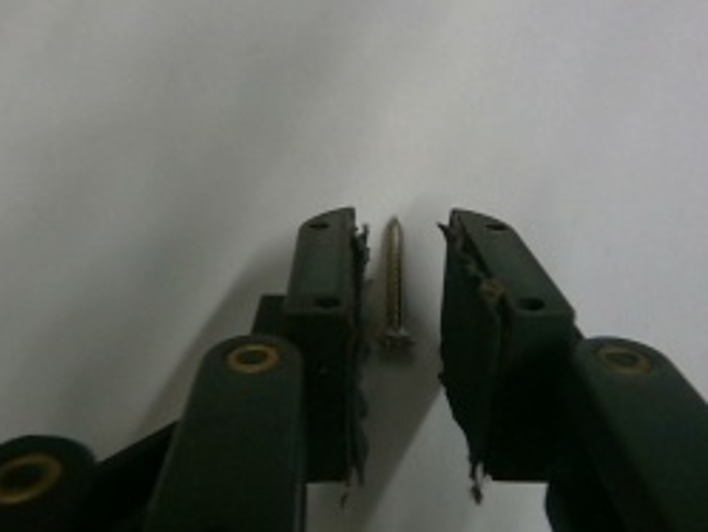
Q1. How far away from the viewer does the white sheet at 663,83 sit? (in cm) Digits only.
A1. 13.4

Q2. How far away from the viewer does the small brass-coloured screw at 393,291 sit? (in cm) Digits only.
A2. 11.4

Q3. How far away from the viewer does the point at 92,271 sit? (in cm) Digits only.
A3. 11.2

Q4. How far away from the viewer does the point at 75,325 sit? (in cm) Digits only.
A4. 11.0

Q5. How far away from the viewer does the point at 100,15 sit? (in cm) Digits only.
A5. 12.5

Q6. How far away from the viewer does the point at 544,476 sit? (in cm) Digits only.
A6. 8.0

